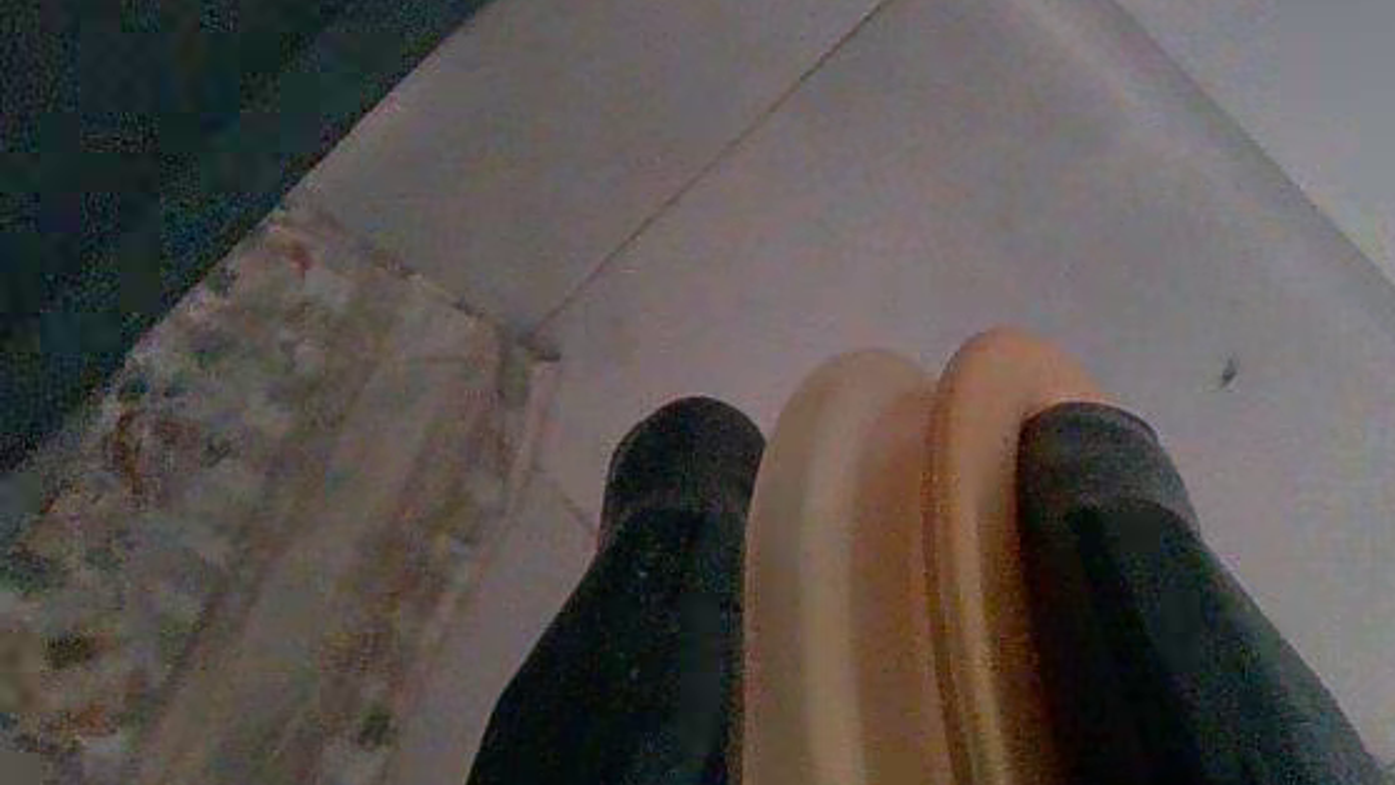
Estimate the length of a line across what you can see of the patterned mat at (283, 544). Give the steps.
Physical size ≈ 24.6 cm
Edges: (53, 445), (450, 616)
Size in the image = √((450 − 53)² + (616 − 445)²) = 432 px
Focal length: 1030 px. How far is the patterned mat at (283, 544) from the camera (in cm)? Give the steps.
Depth = focal length × physical size / size in the image = 1030 × 24.6 / 432 = 58.7 cm
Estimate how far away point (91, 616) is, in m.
0.59
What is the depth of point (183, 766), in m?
0.60
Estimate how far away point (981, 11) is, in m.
0.64
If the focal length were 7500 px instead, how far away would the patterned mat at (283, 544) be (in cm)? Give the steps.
Depth = focal length × physical size / size in the image = 7500 × 24.6 / 432 = 427.1 cm
